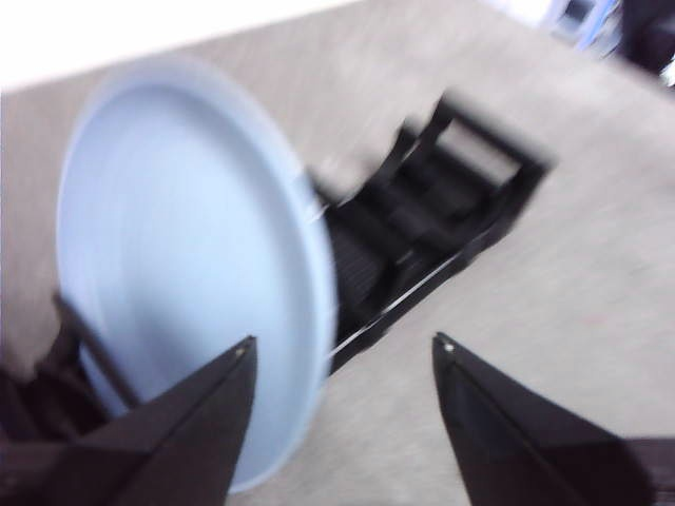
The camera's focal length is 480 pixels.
(1) What's the range from the camera to the point at <286, 466>?
Solution: 0.288 metres
(2) From the point at <606, 123>, how far is the point at <590, 415>?
Solution: 0.416 metres
(3) 0.26 metres — is the point at <304, 35> closer than that to the camera? (yes/no)
Solution: no
(4) how much behind the point at <278, 173> is the point at <606, 123>
Solution: 0.422 metres
(5) depth from camera for the point at <590, 415>
Solution: 0.338 metres
(6) How distant is the point at <404, 174> from the point at <286, 466>?
Solution: 0.269 metres
(7) I'd like the distance from the camera to the point at <464, 335>.
Solution: 0.367 metres
